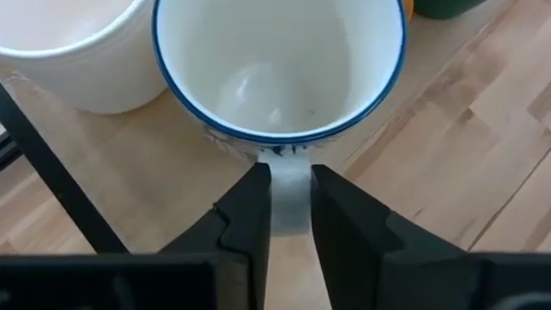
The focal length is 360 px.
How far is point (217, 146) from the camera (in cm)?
21.7
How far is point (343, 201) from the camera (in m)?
0.079
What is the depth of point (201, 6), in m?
0.138
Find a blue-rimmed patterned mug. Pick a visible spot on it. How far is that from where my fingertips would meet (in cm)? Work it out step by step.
Where the fingertips would meet: at (290, 179), depth ≈ 11.0 cm
Blue-rimmed patterned mug: at (279, 34), depth ≈ 16.0 cm
Ahead = object depth - fingertip depth = 16.0 - 11.0 = 5.0 cm
Right of the fingertips ≈ 0.0 cm
Down from the fingertips ≈ -5.5 cm
Distance = √(ahead² + right² + down²) = √(5.0² + 0.0² + (-5.5)²) = 7.4 cm
